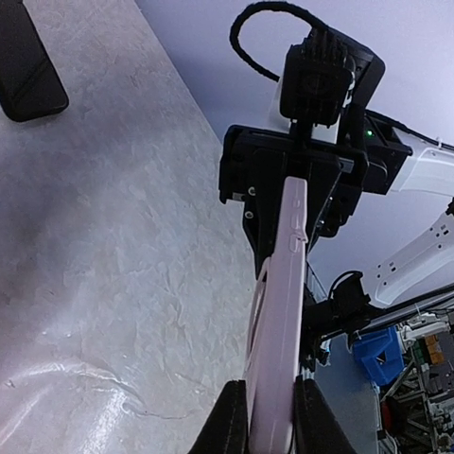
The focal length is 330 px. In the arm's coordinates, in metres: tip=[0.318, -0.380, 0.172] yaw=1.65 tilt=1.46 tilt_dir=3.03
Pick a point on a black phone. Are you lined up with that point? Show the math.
Black phone: pixel (27, 84)
Where the gripper would land if it went straight down: (38, 421)
Error right in the picture: about -0.157 m
Error up in the picture: about 0.214 m
Picture right, in the arm's axes = (cos(yaw), sin(yaw)) = (cos(1.65), sin(1.65)) = (-0.079, 0.997)
Picture up, in the arm's axes = (-sin(yaw), cos(yaw)) = (-0.997, -0.079)
Move = error right * picture right + error up * picture up = -0.157 * (-0.079, 0.997) + 0.214 * (-0.997, -0.079) = (-0.201, -0.173) m
Target = tip + move = (0.318, -0.380) + (-0.201, -0.173) = (0.117, -0.553) m
Distance to move = sqrt((-0.201)^2 + (-0.173)^2) = 0.265 m
Lined up (within 0.02 m)? 0.265 >= 0.02, so no
